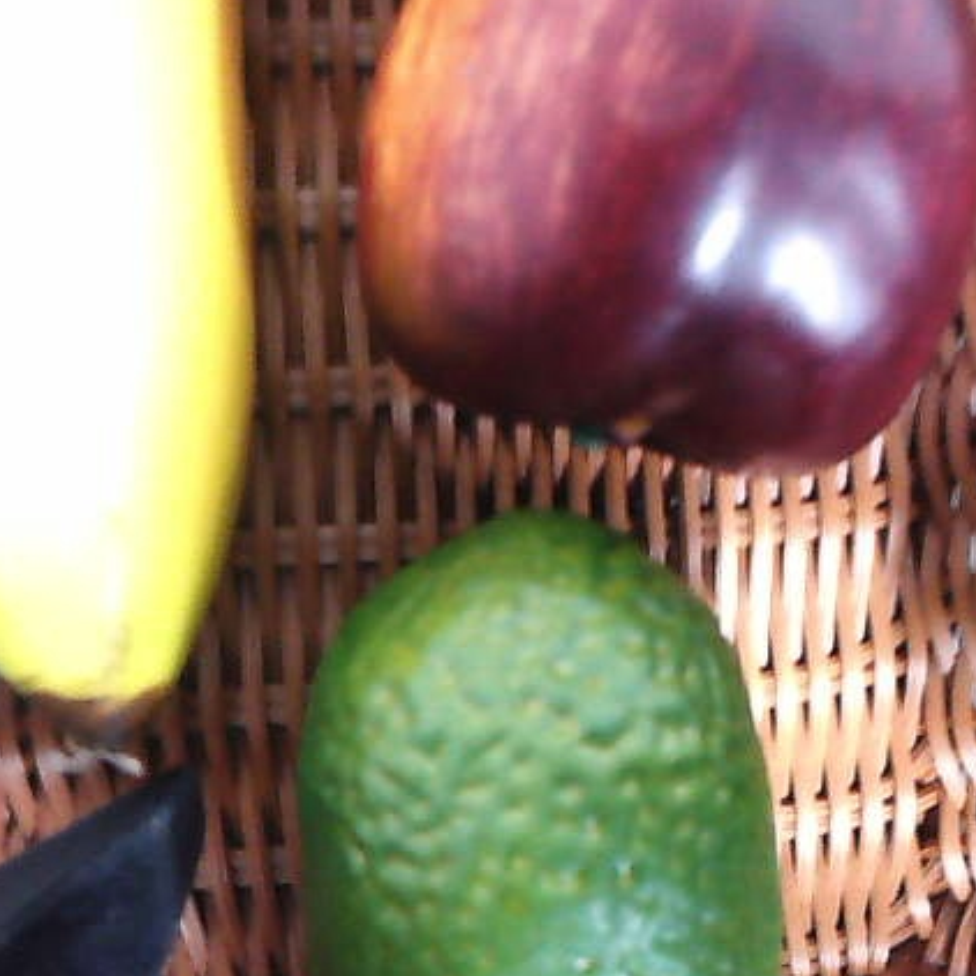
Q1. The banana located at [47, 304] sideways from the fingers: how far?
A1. left: 54 millimetres

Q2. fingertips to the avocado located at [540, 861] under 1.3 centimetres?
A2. no

